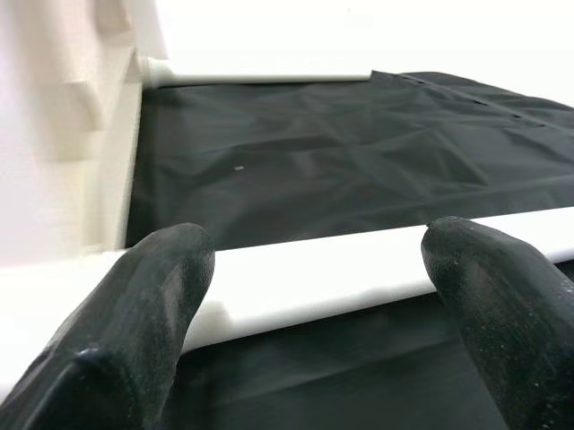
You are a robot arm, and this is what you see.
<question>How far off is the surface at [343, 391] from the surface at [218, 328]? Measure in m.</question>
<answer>0.050 m</answer>
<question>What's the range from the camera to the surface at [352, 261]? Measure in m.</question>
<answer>0.158 m</answer>
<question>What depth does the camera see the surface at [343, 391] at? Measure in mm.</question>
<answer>129 mm</answer>
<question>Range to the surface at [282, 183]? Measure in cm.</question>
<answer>26.7 cm</answer>
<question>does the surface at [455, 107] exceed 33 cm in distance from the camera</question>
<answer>yes</answer>
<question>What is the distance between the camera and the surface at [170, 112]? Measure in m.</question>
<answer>0.413 m</answer>
